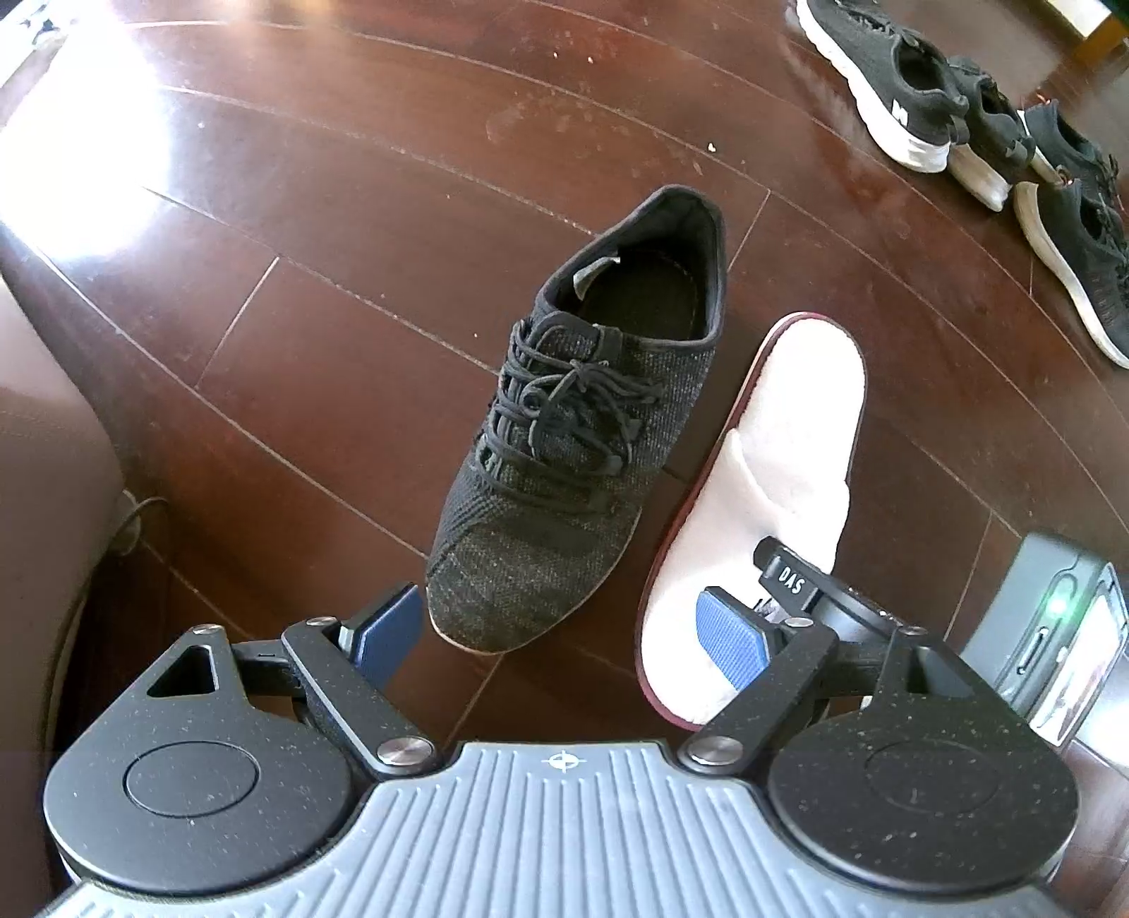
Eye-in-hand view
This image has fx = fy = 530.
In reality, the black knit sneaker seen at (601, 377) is 0.09 m wide.
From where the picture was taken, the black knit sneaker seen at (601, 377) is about 0.23 m away.
